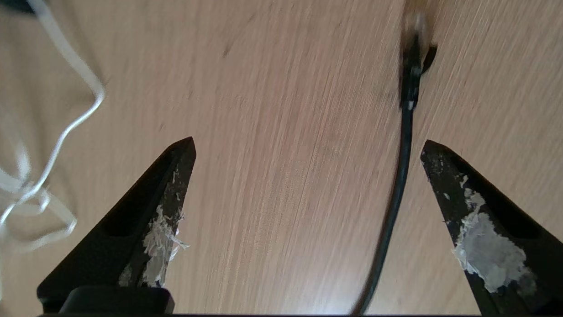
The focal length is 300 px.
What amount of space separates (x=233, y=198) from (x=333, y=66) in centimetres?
10.2

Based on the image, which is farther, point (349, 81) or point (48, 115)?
point (48, 115)

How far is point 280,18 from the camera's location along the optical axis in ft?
0.488

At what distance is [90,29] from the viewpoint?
172mm

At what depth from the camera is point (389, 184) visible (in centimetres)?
16.8

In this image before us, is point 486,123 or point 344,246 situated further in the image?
point 344,246

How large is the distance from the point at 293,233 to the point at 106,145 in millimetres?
138

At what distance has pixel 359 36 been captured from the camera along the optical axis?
144mm

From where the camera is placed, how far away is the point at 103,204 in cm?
21.9

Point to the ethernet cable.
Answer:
(404, 144)

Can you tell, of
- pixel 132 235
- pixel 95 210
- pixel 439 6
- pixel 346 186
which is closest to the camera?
pixel 132 235

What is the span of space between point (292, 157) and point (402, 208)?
0.231ft

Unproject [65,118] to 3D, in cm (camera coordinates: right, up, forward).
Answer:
(-14.4, 2.7, 19.8)

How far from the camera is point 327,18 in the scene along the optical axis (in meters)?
0.145

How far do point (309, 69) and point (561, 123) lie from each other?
12.6 centimetres

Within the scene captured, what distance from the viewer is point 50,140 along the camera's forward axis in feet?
0.681

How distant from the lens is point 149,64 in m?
0.172

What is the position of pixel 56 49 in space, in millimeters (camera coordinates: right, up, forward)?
(-137, 67, 181)
